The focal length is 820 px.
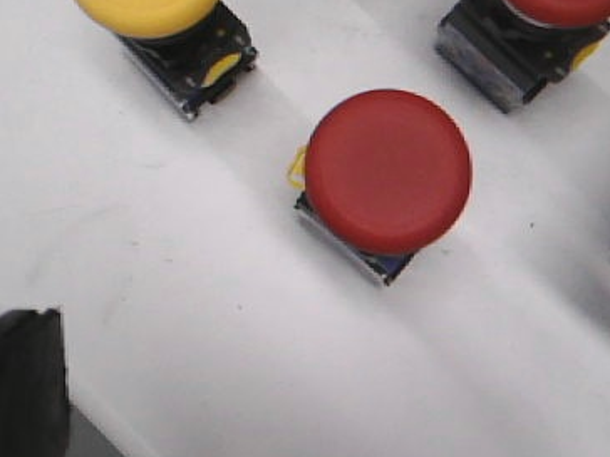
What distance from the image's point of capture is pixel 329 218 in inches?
7.28

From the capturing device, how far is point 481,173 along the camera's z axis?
25.7 centimetres

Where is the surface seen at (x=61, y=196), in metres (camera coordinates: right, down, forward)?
(-0.075, -0.010, 0.258)

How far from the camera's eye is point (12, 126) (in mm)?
261

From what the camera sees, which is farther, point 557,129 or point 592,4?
point 557,129

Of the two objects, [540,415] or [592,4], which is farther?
[540,415]

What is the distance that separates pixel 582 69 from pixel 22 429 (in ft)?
0.727

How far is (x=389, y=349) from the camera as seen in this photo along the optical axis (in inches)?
9.83

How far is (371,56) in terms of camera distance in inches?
10.38

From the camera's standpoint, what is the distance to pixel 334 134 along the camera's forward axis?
0.186 m

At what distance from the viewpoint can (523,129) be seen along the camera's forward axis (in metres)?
0.259

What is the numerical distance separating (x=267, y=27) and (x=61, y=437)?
189mm

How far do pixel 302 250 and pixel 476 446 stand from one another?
0.254 ft

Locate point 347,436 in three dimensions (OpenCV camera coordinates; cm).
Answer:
(1.3, 6.1, 24.6)

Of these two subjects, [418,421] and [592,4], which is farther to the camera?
[418,421]

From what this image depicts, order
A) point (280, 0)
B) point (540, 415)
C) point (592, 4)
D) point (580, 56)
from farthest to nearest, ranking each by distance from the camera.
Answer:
point (280, 0), point (540, 415), point (580, 56), point (592, 4)

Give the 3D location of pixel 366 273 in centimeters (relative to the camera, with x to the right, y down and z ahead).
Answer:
(1.9, 1.4, 25.3)

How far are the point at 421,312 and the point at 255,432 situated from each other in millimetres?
60

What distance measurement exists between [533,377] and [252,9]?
146 mm

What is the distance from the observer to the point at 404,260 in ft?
0.766

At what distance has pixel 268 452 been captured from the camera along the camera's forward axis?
246mm

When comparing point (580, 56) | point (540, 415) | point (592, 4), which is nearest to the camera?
point (592, 4)
